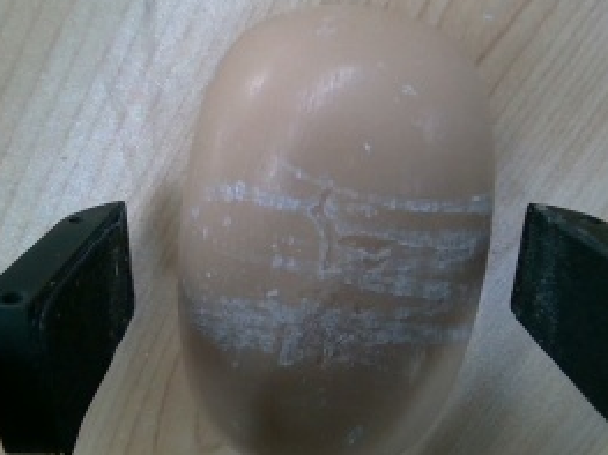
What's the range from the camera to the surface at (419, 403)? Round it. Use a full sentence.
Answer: Measured from the camera, the surface at (419, 403) is 0.10 metres away.
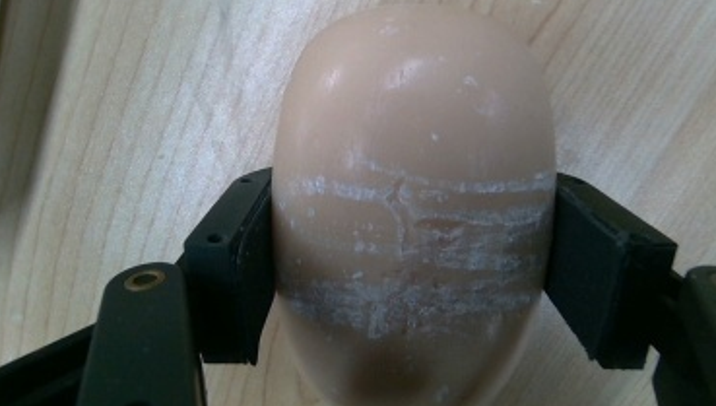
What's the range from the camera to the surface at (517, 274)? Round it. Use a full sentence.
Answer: Measured from the camera, the surface at (517, 274) is 0.07 metres away.
